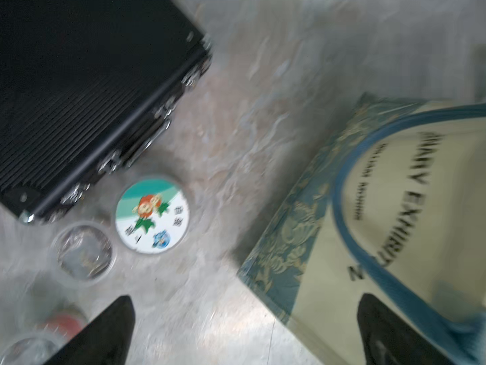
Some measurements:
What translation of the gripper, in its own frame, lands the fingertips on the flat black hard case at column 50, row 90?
Left by 21.6 centimeters, up by 5.2 centimeters, forward by 19.9 centimeters
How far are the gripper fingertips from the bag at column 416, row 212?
Around 16.2 centimeters
